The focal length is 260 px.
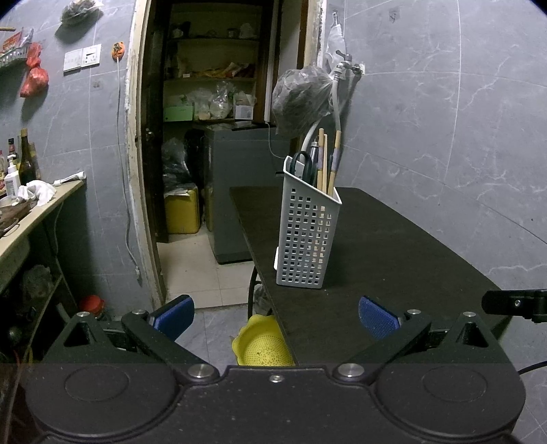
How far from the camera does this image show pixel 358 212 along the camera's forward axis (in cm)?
70.7

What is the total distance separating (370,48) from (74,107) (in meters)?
1.172

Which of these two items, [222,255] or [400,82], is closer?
[400,82]

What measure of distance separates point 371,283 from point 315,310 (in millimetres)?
128

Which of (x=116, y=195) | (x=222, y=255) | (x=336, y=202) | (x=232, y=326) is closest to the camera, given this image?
(x=336, y=202)

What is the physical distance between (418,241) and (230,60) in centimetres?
209.5

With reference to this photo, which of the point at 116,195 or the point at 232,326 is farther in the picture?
the point at 232,326

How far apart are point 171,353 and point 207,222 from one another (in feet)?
5.817

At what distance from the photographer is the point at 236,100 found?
1.970 metres

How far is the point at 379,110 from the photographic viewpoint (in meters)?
0.759

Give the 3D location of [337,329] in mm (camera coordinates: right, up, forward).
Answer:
(82, -124, 320)

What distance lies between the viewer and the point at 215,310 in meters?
1.353

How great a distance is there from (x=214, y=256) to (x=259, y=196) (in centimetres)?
104.3

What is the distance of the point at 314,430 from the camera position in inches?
1.56

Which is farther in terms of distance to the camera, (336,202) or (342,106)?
(342,106)

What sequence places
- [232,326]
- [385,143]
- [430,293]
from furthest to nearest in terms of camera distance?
[232,326], [385,143], [430,293]

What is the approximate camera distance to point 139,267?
1.100 metres

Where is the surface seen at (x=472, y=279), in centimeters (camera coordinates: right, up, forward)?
(42.8, -9.2, 43.0)

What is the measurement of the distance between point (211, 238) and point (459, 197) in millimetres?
1474

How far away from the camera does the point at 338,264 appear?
462 millimetres

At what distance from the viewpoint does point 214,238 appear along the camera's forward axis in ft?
5.169

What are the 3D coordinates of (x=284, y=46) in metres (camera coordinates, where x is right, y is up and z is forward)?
(0.059, 1.390, 1.483)

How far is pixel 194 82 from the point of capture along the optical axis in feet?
5.968
